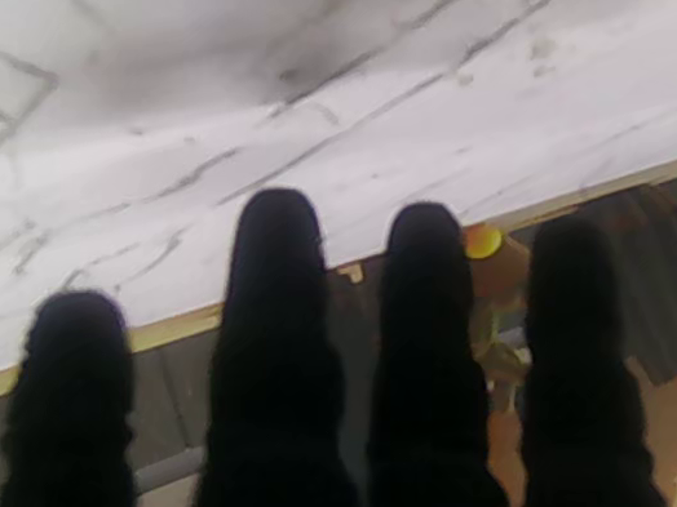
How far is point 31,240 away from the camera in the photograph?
0.195m

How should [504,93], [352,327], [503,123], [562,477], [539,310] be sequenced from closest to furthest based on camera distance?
[562,477], [539,310], [504,93], [503,123], [352,327]

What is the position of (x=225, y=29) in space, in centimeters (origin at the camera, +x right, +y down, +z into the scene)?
(-1.9, -3.8, 12.2)

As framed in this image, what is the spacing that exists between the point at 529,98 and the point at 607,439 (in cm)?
12.7

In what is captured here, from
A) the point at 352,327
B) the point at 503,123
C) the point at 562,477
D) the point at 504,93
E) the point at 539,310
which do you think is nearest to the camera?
the point at 562,477

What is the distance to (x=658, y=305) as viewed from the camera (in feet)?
2.118

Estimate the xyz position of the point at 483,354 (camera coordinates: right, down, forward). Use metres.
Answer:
(0.129, 0.089, 0.613)

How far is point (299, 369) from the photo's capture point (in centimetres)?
10.8

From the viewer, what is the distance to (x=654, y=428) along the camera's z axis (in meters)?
0.640

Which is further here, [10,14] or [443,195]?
[443,195]

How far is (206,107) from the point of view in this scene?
0.149 m

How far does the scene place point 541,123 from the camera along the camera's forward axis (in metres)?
0.228

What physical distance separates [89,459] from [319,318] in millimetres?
40

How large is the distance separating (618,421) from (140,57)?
97 mm

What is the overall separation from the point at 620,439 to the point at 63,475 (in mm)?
82

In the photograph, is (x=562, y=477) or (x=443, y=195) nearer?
(x=562, y=477)

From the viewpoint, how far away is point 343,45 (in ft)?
0.453

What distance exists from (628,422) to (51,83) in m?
0.108

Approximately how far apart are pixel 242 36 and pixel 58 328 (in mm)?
57

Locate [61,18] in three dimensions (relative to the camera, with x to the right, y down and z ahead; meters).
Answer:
(-0.039, -0.034, 0.108)

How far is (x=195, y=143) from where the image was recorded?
0.165 meters

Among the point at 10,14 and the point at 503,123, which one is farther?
the point at 503,123

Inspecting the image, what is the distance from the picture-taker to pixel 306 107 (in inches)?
6.40
